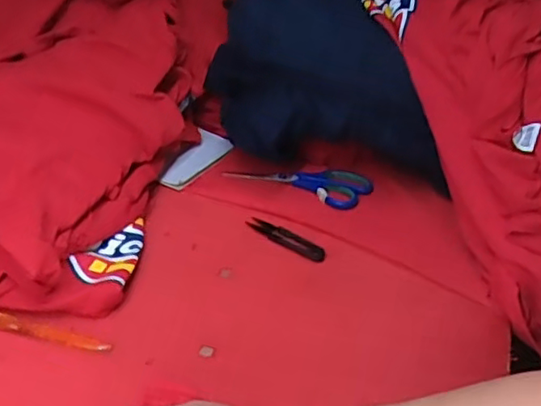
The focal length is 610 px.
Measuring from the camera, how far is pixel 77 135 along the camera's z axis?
0.647 metres

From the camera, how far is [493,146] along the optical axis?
2.020 feet

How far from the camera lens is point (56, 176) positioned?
0.610 meters

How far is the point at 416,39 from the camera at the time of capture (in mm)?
691

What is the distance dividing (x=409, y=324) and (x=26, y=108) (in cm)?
45.2

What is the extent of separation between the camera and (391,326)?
0.599 m

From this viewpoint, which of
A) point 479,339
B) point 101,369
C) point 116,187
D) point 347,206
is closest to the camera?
point 101,369

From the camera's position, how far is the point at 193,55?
0.804 meters

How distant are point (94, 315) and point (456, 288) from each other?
0.361 m

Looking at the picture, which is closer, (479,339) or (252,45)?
(479,339)

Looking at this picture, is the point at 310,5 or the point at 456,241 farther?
the point at 310,5

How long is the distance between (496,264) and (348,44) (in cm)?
31.4

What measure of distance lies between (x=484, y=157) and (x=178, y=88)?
38.2 cm

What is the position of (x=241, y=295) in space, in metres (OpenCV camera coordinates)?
(-0.029, 0.092, 0.615)

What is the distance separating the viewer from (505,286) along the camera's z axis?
23.93 inches

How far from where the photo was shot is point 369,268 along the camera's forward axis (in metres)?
0.653

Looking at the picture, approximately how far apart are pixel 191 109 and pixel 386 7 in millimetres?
280

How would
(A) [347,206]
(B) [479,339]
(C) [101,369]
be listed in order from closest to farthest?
(C) [101,369], (B) [479,339], (A) [347,206]

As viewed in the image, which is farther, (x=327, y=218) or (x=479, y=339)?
(x=327, y=218)

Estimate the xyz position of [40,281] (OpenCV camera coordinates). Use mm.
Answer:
(-199, 67, 543)

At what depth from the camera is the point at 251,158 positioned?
0.745 meters

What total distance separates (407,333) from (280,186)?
9.75 inches

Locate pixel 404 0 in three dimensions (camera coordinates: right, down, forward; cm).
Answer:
(16.3, -24.6, 72.9)
